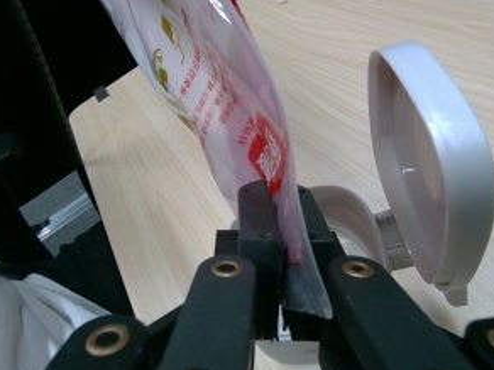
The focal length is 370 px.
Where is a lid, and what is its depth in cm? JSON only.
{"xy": [413, 90], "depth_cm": 10.1}
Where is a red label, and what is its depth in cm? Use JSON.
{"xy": [268, 151], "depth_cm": 10.0}
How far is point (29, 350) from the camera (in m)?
0.333
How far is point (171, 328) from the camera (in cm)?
6.7
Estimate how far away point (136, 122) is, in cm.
50.4
